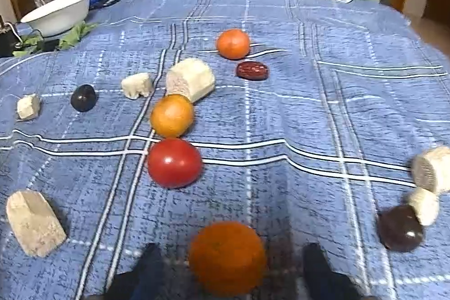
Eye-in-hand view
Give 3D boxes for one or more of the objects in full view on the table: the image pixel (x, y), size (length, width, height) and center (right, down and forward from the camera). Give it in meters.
dark brown round fruit: [399, 229]; [0.026, 0.020, 0.019]; [0.098, 0.044, 0.129] m
red tomato: [173, 163]; [0.031, 0.022, 0.024]; [-0.030, 0.010, 0.163] m

